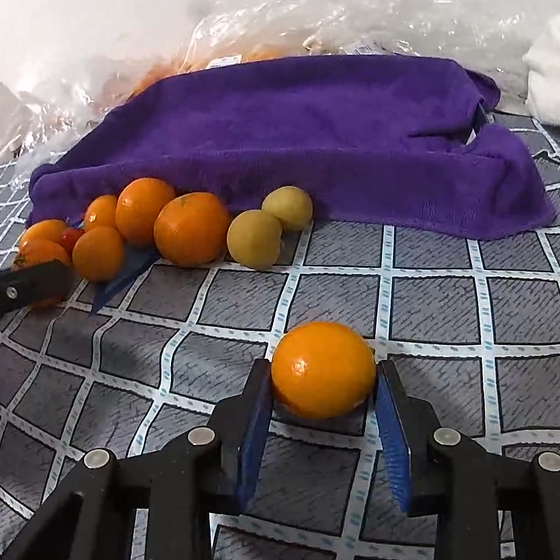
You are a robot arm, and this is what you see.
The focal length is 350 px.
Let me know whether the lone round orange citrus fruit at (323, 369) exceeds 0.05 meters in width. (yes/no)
no

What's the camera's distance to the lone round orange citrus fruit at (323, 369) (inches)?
4.0 inches

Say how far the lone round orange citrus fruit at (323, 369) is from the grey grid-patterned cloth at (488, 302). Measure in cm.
8.2 centimeters

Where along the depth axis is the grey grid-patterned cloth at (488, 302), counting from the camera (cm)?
13.9 centimeters

